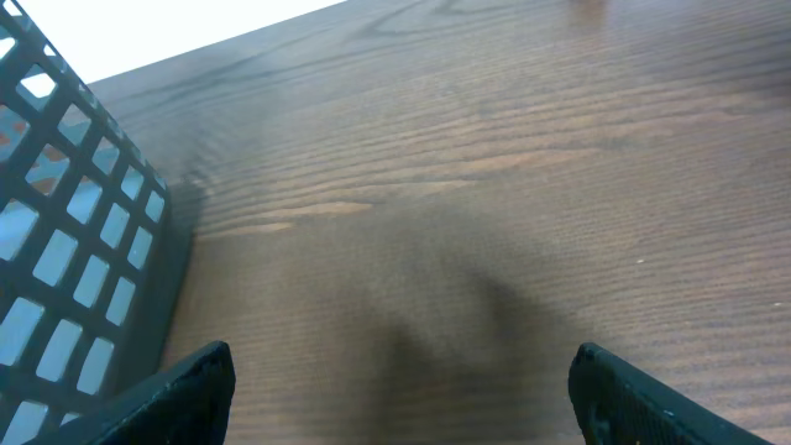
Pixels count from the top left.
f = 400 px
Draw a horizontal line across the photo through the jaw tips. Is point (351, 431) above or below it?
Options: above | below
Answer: below
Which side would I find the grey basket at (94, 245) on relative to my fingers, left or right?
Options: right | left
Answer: left
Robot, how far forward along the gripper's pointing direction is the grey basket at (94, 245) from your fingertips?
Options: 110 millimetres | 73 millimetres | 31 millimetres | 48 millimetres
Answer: 110 millimetres
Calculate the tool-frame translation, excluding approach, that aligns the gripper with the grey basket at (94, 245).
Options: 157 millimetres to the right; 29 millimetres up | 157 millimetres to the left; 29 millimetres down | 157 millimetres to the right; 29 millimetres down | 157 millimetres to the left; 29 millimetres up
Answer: 157 millimetres to the left; 29 millimetres down
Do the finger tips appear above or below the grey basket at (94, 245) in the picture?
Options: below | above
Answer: below
